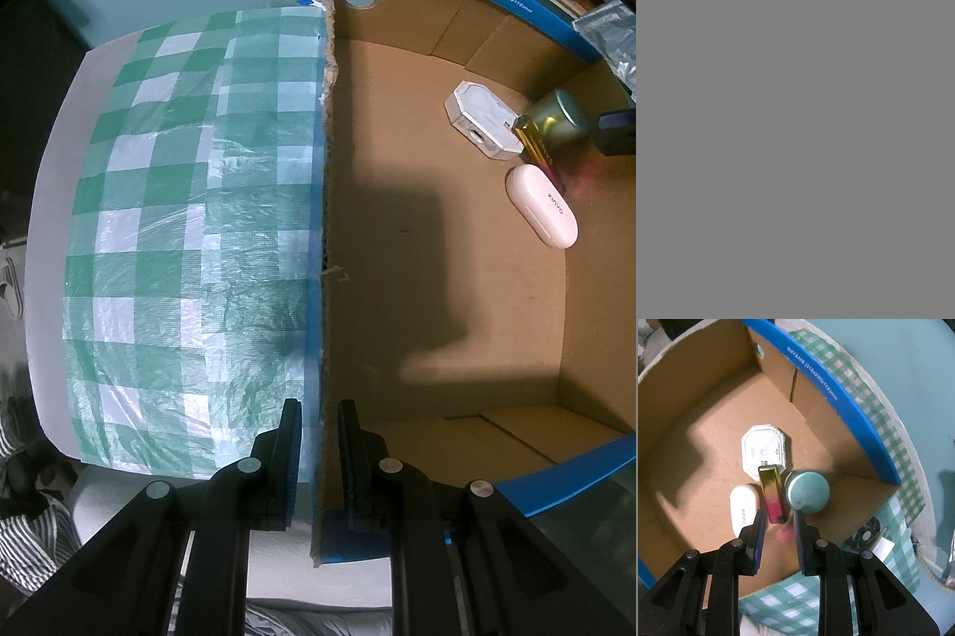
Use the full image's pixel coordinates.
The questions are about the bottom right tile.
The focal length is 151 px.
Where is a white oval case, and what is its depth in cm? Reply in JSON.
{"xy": [743, 507], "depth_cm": 17.0}
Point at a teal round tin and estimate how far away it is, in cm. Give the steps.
Position in the image: (807, 492)
Edges: (787, 485), (829, 498)
Size in pixels = sqrt((829 - 787)^2 + (498 - 485)^2) = 44 px
Real size: about 4.1 cm
Distance from the camera = focal length * real size / size in pixels = 151 * 4.1 / 44 = 14.1 cm
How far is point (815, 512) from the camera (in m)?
0.134
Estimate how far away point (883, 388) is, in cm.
43.1
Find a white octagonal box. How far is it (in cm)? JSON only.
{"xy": [764, 451], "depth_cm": 17.1}
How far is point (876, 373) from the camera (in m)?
0.401
